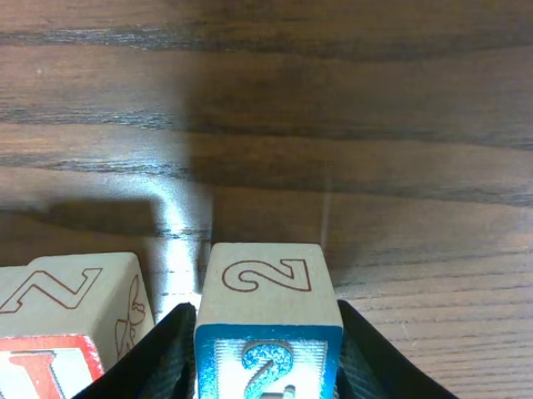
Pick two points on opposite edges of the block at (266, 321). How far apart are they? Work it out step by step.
Real span ≈ 2.9 cm
Endpoints: (198, 321), (341, 321)
Span in pixels = 341 - 198 = 143 px
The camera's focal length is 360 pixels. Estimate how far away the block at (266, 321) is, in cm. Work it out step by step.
Depth = focal length · real span / span in pixels = 360 · 2.9 / 143 = 7.3 cm
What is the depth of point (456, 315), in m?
0.108
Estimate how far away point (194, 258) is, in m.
0.100
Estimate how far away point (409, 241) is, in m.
0.098
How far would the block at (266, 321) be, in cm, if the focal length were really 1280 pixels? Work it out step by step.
Depth = focal length · real span / span in pixels = 1280 · 2.9 / 143 = 26.0 cm
